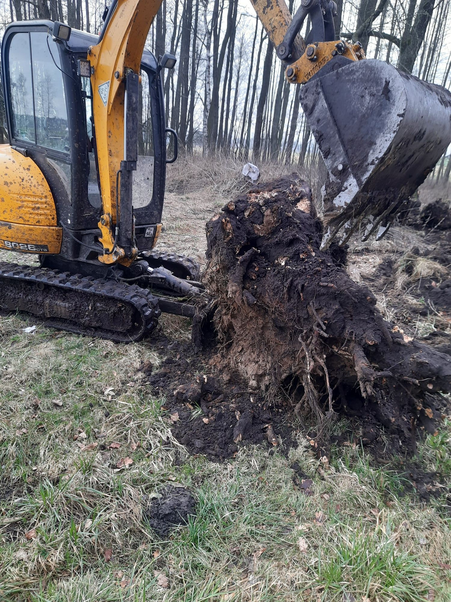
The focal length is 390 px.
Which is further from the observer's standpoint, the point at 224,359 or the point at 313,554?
the point at 224,359

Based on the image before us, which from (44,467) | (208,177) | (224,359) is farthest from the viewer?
(208,177)

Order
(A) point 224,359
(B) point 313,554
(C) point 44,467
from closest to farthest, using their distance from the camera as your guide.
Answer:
(B) point 313,554 → (C) point 44,467 → (A) point 224,359

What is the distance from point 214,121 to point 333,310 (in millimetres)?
17580

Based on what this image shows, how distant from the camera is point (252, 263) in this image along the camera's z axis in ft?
11.2

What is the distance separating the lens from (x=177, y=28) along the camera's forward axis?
23.6 m

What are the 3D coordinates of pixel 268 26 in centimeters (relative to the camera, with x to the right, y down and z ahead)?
(33, -210, 297)

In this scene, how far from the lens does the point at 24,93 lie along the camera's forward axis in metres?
4.37

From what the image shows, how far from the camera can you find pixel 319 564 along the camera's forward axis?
2.12 m

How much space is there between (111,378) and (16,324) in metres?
1.69

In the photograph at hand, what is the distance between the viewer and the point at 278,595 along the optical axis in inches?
79.7

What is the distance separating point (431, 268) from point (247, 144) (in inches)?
509

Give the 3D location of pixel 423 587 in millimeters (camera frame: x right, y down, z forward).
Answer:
(1024, 1481, 2016)

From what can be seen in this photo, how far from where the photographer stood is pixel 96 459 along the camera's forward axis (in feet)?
8.92

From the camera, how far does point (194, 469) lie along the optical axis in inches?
109

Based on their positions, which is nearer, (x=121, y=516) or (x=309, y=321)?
(x=121, y=516)

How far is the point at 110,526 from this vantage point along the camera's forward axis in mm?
2344

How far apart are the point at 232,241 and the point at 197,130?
26501 millimetres

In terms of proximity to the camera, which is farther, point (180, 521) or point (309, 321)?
point (309, 321)

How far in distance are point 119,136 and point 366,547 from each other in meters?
4.13

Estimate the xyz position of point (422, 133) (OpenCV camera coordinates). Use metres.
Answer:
(1.24, -1.05, 2.45)

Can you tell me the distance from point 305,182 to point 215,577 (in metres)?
3.37

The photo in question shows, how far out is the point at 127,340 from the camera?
4293mm
